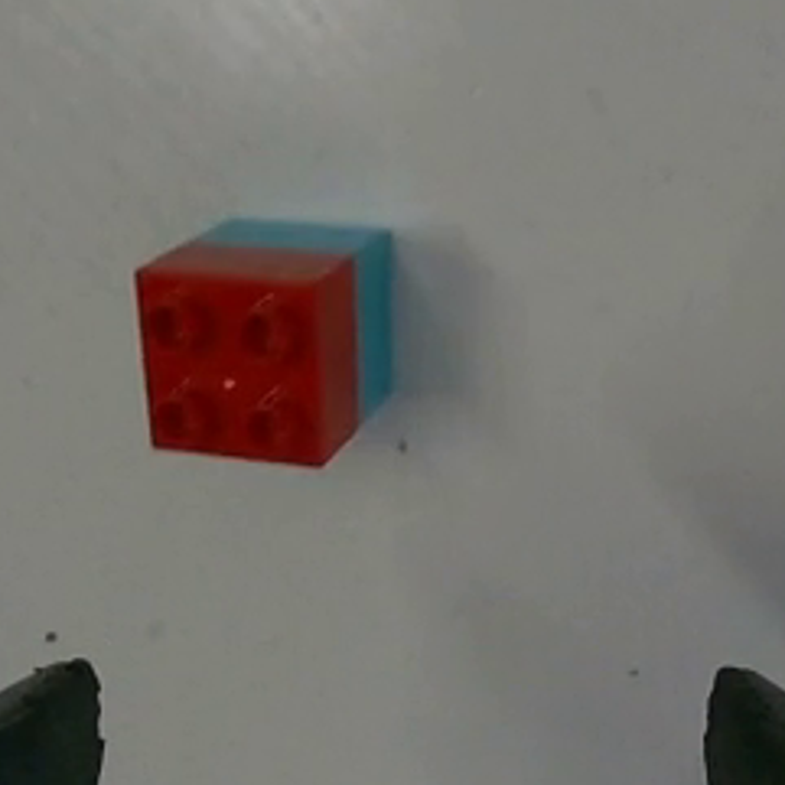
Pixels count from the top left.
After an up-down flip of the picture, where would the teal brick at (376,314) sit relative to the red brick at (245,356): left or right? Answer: right
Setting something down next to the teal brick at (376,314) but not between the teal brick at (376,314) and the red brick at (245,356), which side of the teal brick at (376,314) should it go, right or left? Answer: right
